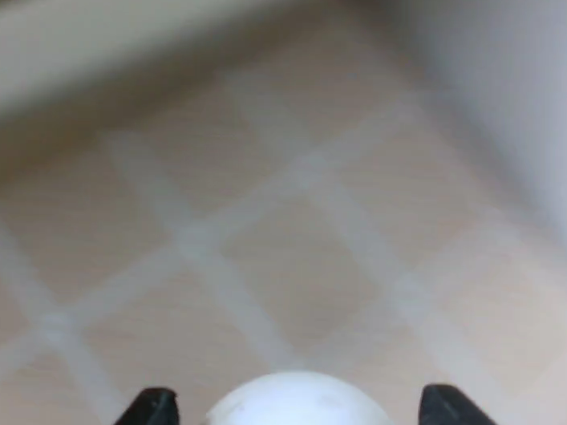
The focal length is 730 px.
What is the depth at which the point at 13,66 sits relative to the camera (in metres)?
0.089

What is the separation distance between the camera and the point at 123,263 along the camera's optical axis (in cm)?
17.9

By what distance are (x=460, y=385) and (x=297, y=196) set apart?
6.7 cm

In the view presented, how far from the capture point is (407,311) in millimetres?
196

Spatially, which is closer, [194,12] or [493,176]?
[194,12]

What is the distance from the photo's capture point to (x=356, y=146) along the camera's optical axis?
0.211m

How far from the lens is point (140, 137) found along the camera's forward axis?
0.631 feet

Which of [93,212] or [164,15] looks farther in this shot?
[93,212]

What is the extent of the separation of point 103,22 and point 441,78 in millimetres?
147

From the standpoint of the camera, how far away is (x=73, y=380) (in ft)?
0.543

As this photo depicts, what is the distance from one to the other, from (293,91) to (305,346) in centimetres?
7.4

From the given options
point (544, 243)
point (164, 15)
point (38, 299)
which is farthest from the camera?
point (544, 243)

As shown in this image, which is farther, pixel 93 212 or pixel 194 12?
pixel 93 212

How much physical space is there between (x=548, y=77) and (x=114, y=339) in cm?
13.0

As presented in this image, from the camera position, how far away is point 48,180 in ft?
0.594

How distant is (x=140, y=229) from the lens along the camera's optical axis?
183 mm

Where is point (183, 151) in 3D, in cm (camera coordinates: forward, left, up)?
(19.4, 2.7, 1.6)

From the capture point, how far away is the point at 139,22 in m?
0.096

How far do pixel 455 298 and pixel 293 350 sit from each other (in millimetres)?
50

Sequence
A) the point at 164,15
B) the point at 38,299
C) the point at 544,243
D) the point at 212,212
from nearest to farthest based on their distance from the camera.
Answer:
the point at 164,15 < the point at 38,299 < the point at 212,212 < the point at 544,243

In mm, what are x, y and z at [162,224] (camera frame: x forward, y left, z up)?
(185, 31, -3)

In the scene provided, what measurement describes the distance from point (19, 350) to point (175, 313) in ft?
0.121

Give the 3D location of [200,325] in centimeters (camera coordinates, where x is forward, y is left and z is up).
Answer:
(17.9, 2.1, -2.8)
